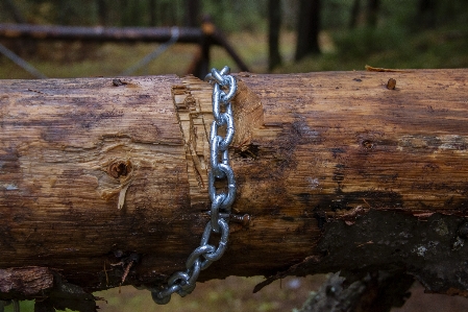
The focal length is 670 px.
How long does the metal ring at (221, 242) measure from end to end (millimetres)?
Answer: Around 40 mm, longest side.
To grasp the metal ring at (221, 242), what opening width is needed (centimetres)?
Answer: 2.6 cm or so.
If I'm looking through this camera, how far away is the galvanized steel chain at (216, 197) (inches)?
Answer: The camera is 26.0 in from the galvanized steel chain at (216, 197).
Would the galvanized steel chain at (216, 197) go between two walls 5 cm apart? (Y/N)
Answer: Y
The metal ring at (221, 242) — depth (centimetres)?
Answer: Around 66.9 cm.
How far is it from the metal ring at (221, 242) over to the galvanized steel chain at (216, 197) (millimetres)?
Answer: That's roughly 46 mm.
